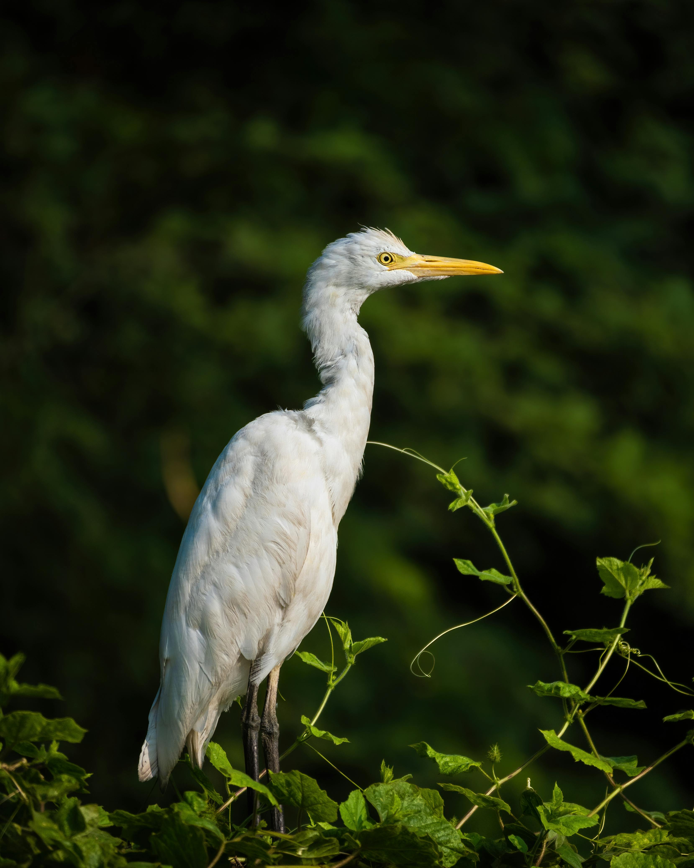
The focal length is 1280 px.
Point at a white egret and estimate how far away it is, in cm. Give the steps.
Location: (273, 519)
Edge pixels: (165, 784), (390, 233)
Size in the image = √((390 - 165)² + (784 - 233)²) = 595 px
Real size ≈ 35.0 cm
Depth = focal length · real size / size in the image = 1280 · 35.0 / 595 = 75.3 cm
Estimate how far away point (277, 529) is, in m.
0.739
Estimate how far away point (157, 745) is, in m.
0.753
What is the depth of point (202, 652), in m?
0.742
